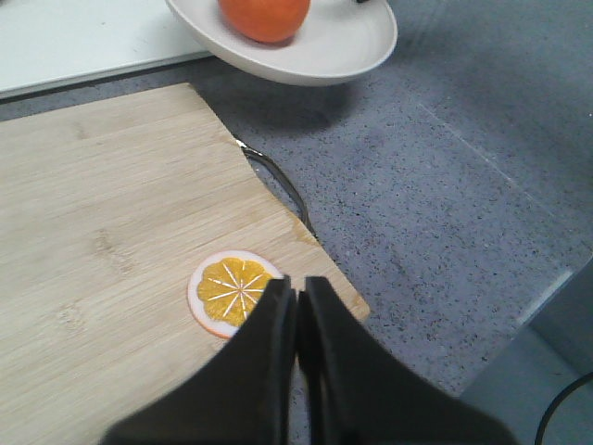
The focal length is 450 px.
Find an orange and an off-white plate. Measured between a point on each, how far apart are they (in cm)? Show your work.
Orange: at (266, 20), depth: about 36.6 cm
Off-white plate: at (345, 37), depth: about 41.6 cm
Offset across the image: about 6.9 cm
Depth offset = 41.6 - 36.6 = 5.0 cm
Total distance = sqrt(offset across the image^2 + depth offset^2) = sqrt(6.9^2 + 5.0^2) = 8.5 cm
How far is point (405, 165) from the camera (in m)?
0.402
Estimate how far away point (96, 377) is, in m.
0.225
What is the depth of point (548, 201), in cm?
41.5
